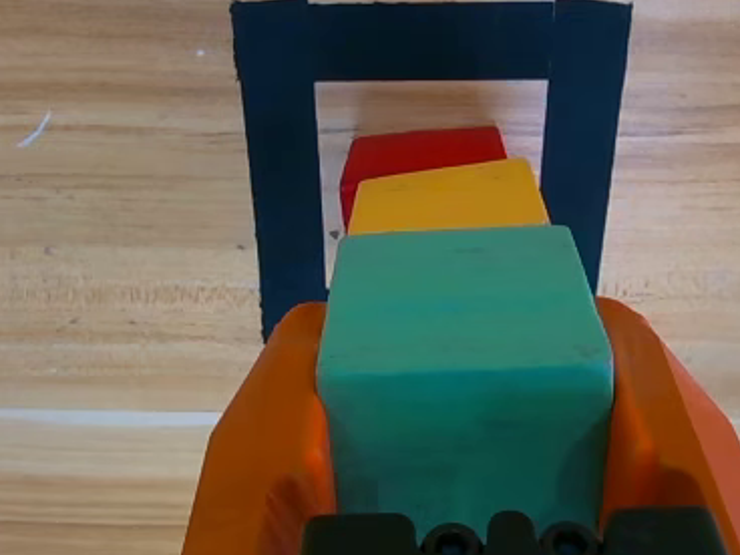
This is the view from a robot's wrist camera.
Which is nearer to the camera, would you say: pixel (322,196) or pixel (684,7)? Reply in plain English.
Pixel (684,7) is closest.
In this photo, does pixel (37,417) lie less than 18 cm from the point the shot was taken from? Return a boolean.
false
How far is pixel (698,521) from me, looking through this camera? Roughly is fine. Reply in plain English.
Approximately 8 cm.
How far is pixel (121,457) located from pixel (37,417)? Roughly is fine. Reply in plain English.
That's roughly 3 cm.
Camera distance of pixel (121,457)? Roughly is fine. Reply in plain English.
28 cm, roughly.
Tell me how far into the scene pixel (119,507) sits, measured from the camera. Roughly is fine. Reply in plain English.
Pixel (119,507) sits about 29 cm away.
